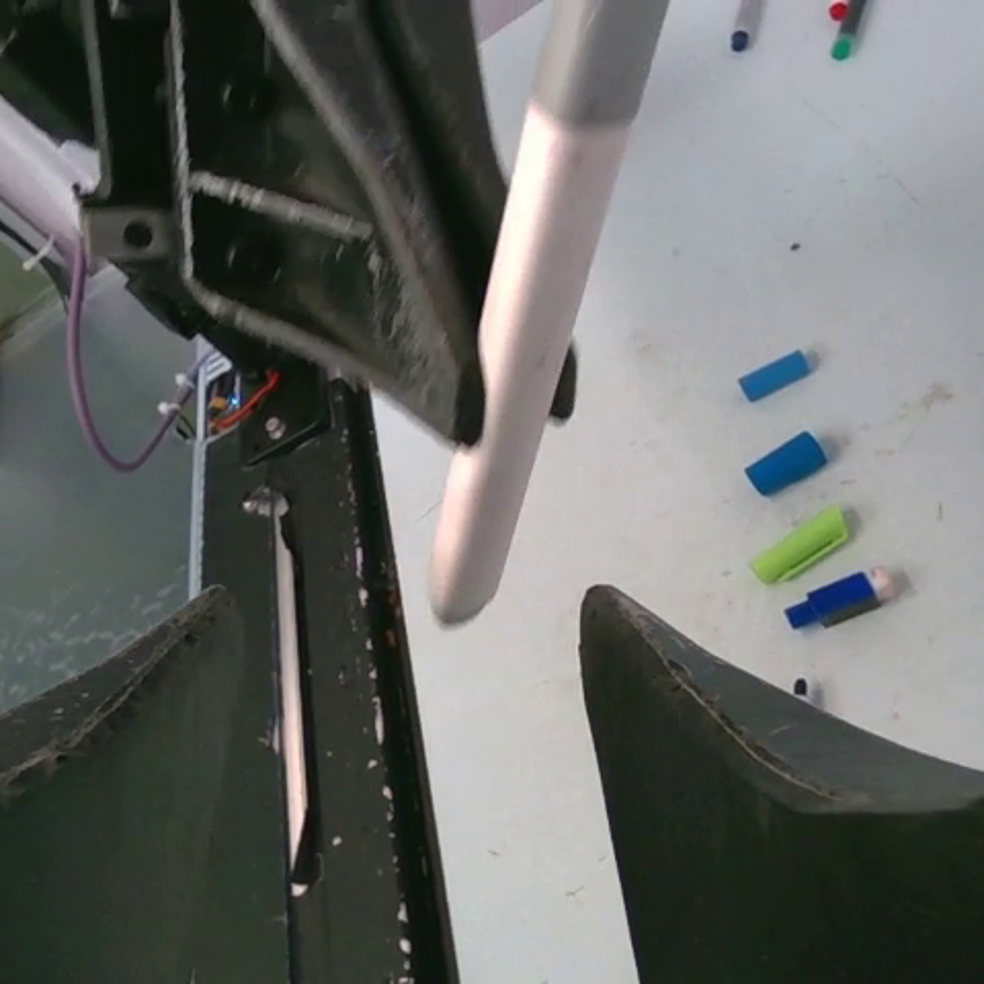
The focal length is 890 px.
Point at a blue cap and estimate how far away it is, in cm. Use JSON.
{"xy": [794, 460], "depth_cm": 37.7}
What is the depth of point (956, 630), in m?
0.32
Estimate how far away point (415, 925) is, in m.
0.37
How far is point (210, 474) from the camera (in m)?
0.61
